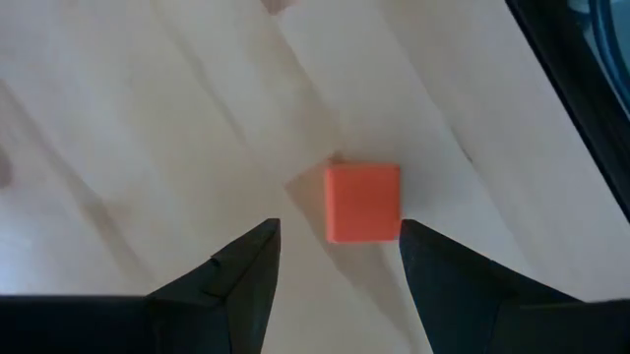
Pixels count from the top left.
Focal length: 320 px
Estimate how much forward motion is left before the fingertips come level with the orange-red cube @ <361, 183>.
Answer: Approx. 2.8 centimetres.
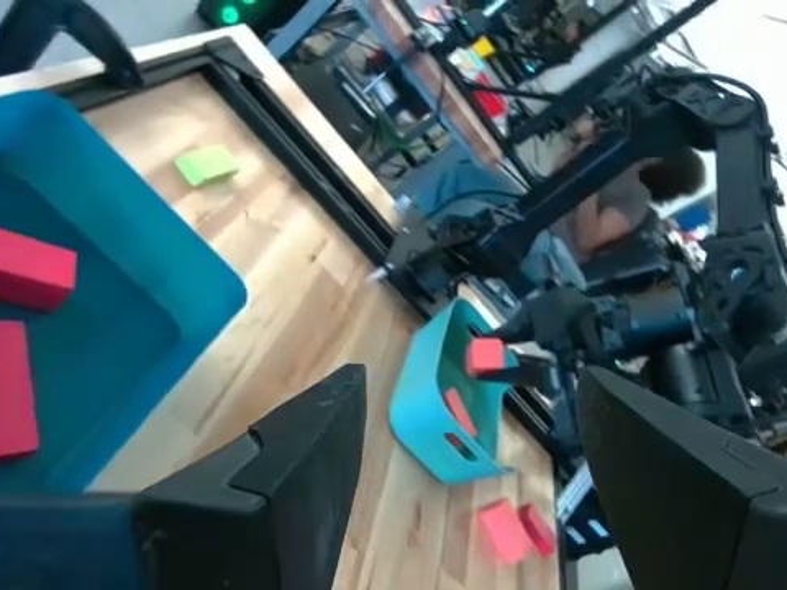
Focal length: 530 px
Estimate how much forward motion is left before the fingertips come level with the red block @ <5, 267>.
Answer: Approx. 18.3 centimetres.
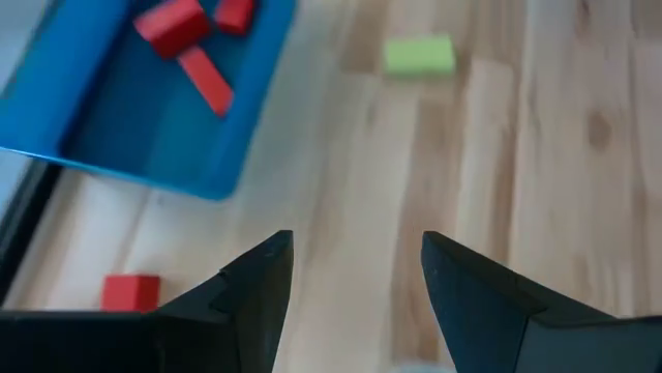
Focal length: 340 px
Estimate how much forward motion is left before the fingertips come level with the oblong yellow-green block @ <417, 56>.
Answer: Approx. 23.2 centimetres.
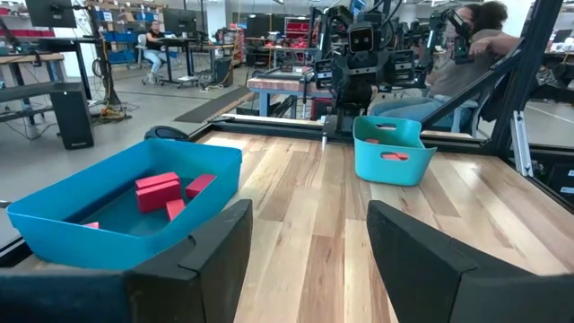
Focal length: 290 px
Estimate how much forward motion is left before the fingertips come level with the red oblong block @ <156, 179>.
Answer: Approx. 31.5 centimetres.
